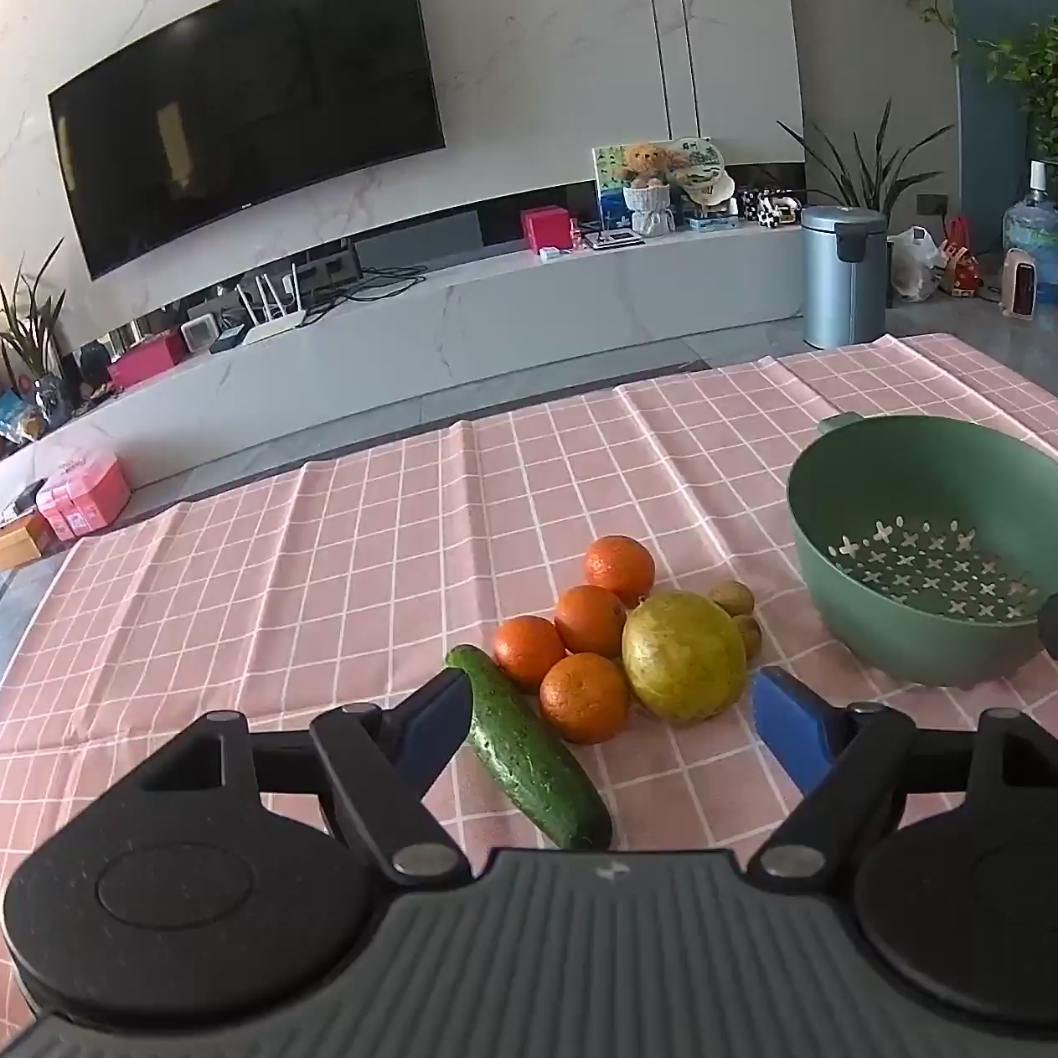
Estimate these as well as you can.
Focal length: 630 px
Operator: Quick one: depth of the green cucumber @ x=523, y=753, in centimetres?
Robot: ~27.8 centimetres
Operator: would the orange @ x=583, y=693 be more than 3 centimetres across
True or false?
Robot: true
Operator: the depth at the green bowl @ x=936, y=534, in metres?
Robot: ~0.404 metres
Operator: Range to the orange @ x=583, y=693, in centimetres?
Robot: ~30.3 centimetres
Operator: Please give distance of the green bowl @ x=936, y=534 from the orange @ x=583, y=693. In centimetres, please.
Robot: ~27.8 centimetres
